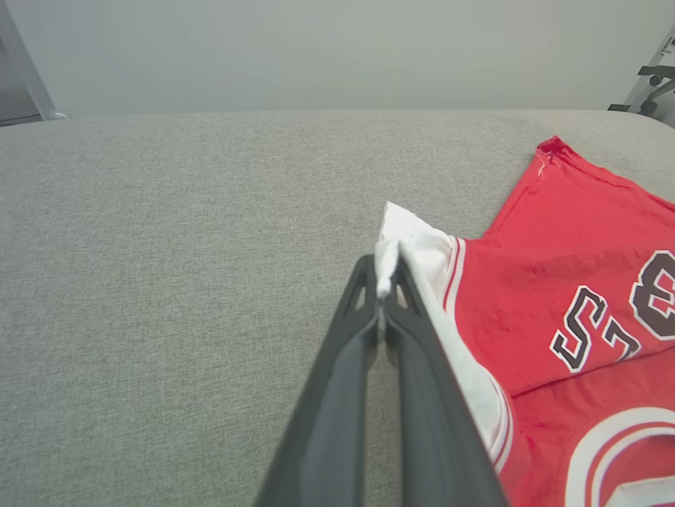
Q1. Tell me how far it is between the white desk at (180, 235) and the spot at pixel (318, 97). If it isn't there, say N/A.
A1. N/A

Q2. Give the pixel coordinates of a red shirt. If it isn't there, say N/A.
A2. (573, 210)

